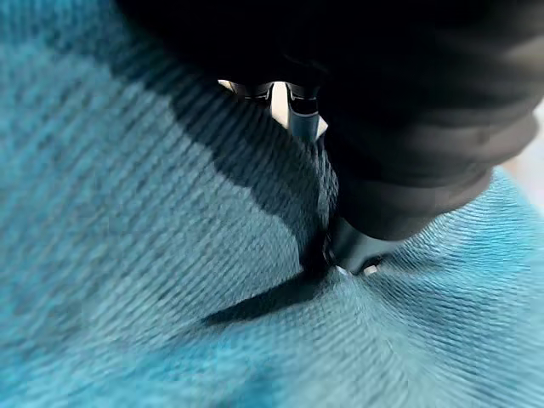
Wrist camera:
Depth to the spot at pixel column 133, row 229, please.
75 millimetres

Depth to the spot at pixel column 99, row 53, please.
64 millimetres

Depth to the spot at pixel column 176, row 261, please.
83 millimetres

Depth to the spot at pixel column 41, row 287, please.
66 millimetres

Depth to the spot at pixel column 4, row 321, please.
63 millimetres

